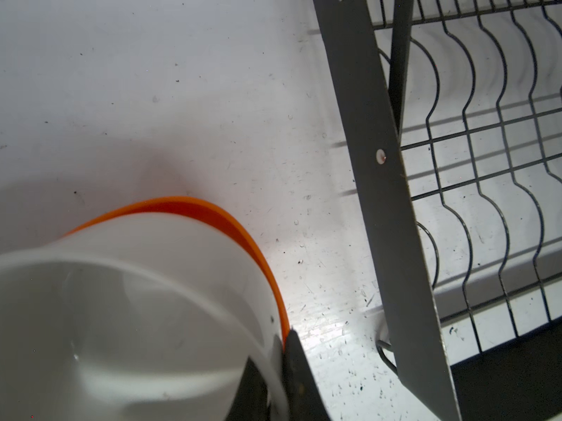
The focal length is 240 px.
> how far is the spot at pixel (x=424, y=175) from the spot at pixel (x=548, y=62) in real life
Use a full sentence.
The vector from the spot at pixel (x=548, y=62) to the spot at pixel (x=424, y=175) has a length of 16.4 centimetres.
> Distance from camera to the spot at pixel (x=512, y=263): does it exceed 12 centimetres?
yes
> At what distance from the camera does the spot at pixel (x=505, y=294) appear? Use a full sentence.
The camera is separated from the spot at pixel (x=505, y=294) by 20.9 centimetres.
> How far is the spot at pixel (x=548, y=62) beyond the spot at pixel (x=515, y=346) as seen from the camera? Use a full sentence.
The front-to-back separation from the spot at pixel (x=515, y=346) back to the spot at pixel (x=548, y=62) is 3.3 centimetres.
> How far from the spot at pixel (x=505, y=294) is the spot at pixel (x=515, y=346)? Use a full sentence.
Measured point to point, the spot at pixel (x=515, y=346) and the spot at pixel (x=505, y=294) are 3.8 centimetres apart.
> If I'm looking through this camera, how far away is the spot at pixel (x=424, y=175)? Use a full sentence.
The distance between the lens and the spot at pixel (x=424, y=175) is 20.3 centimetres.
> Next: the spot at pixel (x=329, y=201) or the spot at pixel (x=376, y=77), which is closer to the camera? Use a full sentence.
Of the spot at pixel (x=329, y=201) and the spot at pixel (x=376, y=77), nearest the camera position is the spot at pixel (x=376, y=77).
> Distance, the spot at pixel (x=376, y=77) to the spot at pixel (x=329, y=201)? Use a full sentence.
Taking depth into account, the spot at pixel (x=376, y=77) and the spot at pixel (x=329, y=201) are 8.9 centimetres apart.
